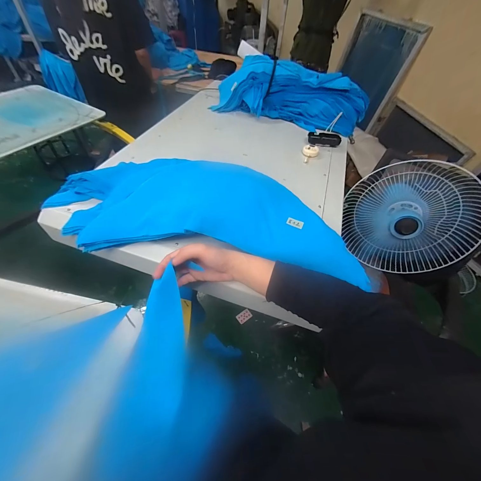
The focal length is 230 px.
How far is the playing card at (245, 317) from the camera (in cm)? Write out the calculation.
Endpoints: (237, 321), (250, 311)
Physical size ≈ 9.5 cm
Apparent size = √((250 - 237)² + (321 - 311)²) = 16 px
Distance = focal length · physical size / apparent size = 230 · 9.5 / 16 = 136.6 cm
